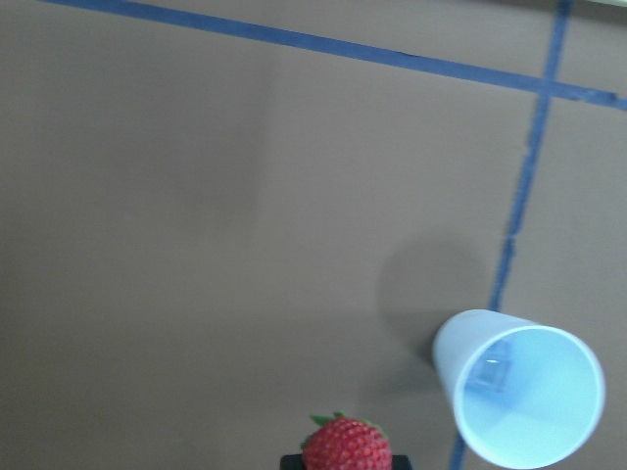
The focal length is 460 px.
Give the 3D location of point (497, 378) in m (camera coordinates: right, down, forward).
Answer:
(0.124, 0.096, 0.309)

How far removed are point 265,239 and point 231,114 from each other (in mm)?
87

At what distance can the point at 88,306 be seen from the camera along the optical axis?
311mm

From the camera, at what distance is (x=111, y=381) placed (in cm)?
31.5

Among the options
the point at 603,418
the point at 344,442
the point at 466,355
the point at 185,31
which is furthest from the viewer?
the point at 603,418

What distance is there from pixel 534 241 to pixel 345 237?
13.0 cm

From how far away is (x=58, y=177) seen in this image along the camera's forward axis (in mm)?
304

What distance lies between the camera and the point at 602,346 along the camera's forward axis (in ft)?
1.050

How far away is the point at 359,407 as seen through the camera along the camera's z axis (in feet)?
1.049

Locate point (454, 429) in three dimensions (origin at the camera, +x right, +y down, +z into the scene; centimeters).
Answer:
(9.9, 13.6, 32.2)

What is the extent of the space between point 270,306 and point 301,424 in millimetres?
86

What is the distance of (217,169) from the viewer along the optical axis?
306 millimetres

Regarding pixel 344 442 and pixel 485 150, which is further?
pixel 485 150

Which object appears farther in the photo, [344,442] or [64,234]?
[64,234]

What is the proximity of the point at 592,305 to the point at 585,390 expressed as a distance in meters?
0.089

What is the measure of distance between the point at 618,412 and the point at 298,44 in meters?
0.342

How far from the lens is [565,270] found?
31.5cm

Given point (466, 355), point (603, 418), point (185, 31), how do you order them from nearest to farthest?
point (466, 355), point (185, 31), point (603, 418)

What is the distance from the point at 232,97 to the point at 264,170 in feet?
0.172

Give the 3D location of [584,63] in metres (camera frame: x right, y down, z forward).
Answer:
(0.182, -0.117, 0.305)

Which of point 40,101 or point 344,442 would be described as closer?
point 344,442

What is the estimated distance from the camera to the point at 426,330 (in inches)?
12.46

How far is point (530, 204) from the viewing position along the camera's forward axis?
1.021 feet
